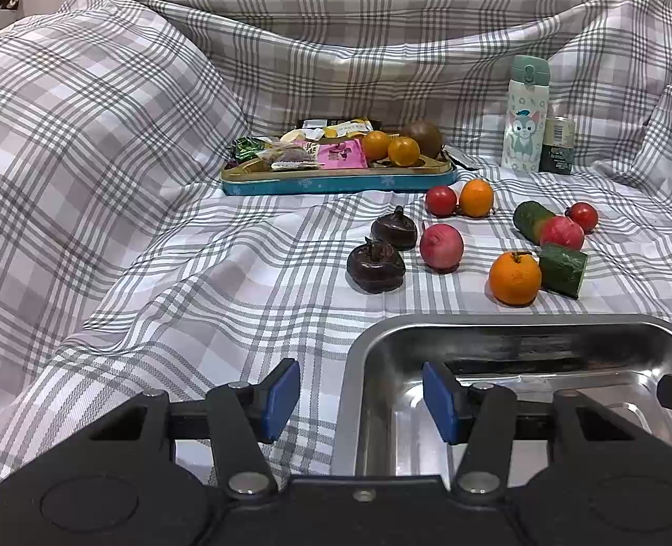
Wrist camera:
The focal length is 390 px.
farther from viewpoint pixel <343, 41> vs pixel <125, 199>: pixel <343, 41>
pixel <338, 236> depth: 37.2 centimetres
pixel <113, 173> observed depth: 37.4 centimetres
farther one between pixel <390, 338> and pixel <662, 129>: pixel <662, 129>
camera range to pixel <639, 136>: 47.6 centimetres
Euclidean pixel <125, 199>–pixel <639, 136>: 76.0 centimetres
